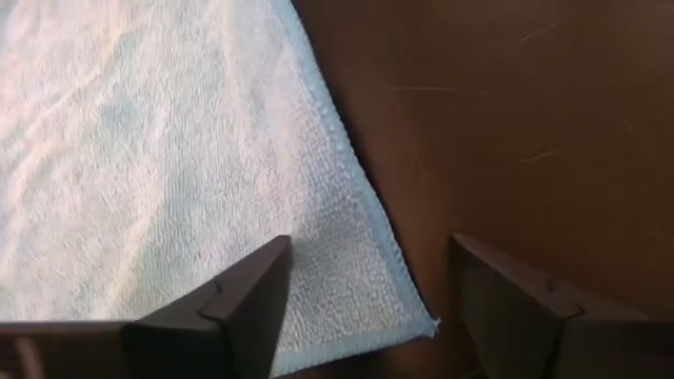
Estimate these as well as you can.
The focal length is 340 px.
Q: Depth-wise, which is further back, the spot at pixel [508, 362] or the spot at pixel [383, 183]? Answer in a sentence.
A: The more distant is the spot at pixel [383, 183].
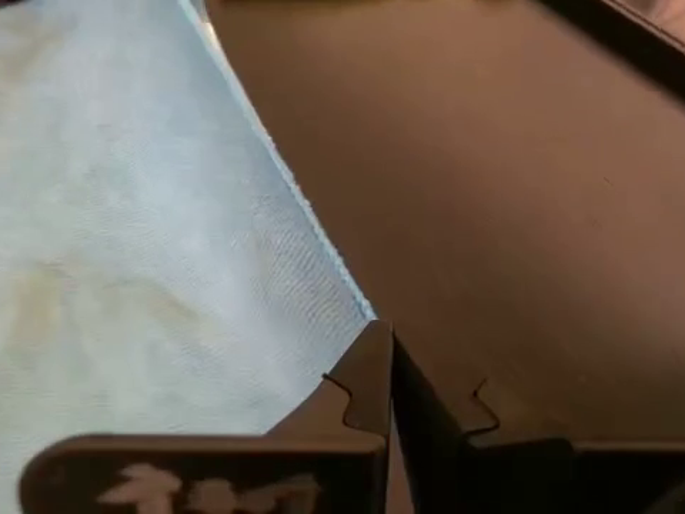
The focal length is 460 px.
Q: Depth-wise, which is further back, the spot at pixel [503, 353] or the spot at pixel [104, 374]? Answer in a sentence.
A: The more distant is the spot at pixel [503, 353].
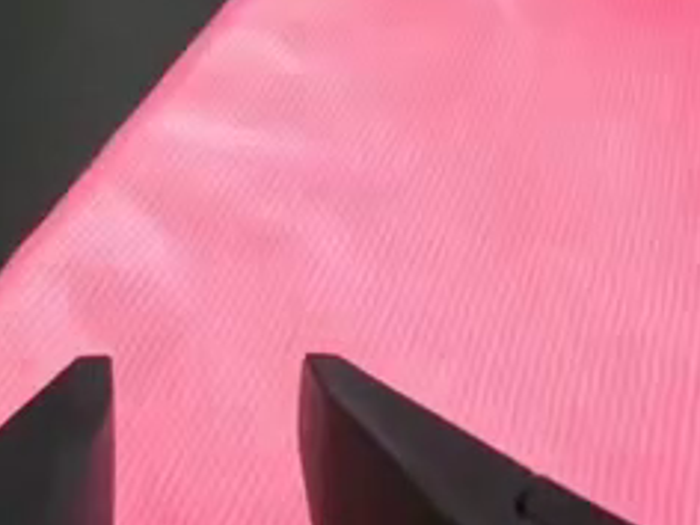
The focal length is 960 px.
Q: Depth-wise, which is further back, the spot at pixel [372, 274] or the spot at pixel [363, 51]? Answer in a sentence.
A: The more distant is the spot at pixel [363, 51].
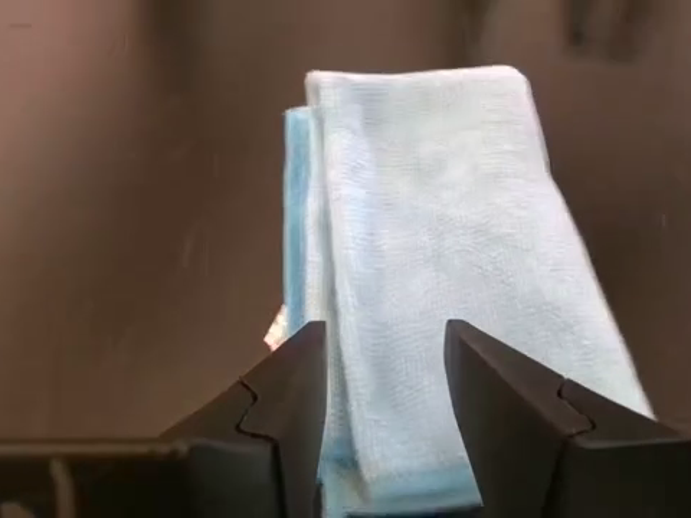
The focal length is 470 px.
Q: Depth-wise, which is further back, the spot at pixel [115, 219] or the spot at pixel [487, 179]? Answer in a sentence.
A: The more distant is the spot at pixel [115, 219].
